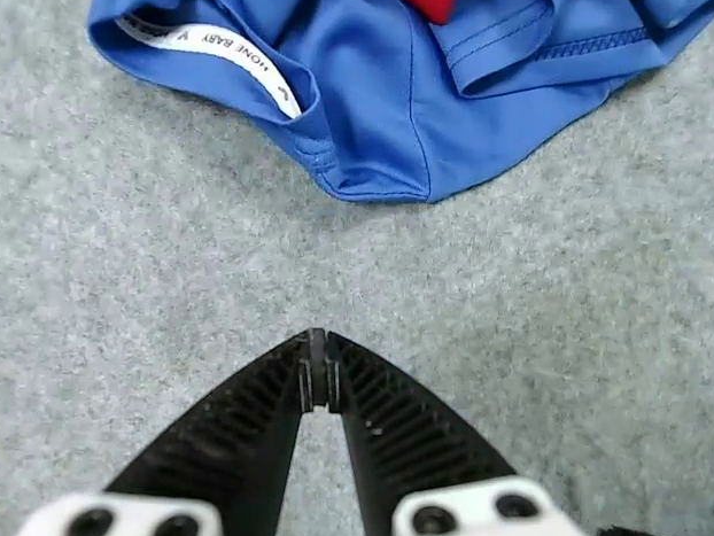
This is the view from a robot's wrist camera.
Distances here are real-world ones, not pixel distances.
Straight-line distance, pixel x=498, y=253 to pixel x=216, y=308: 118 millimetres.
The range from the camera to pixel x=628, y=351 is 222 millimetres.
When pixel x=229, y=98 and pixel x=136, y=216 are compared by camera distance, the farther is pixel x=136, y=216.
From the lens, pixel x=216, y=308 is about 214 millimetres away.
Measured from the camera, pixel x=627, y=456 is 226 millimetres away.
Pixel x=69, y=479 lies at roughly 216 millimetres from the camera.
